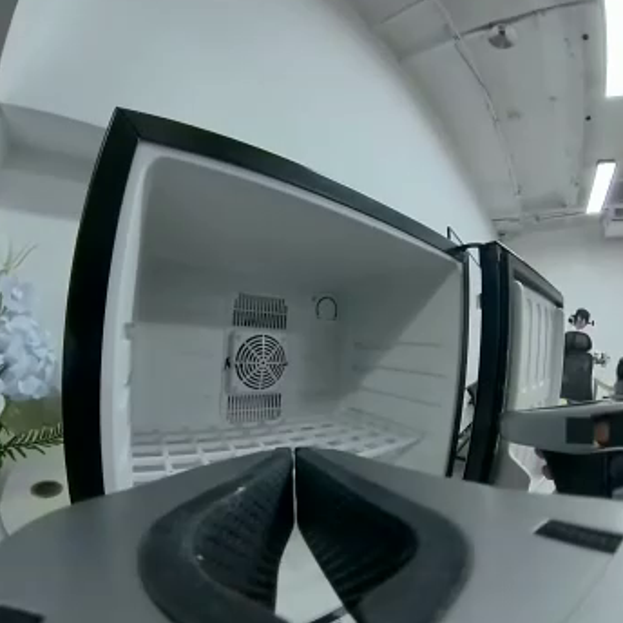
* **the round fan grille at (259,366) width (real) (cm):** 8.0
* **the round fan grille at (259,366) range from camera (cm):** 39.3
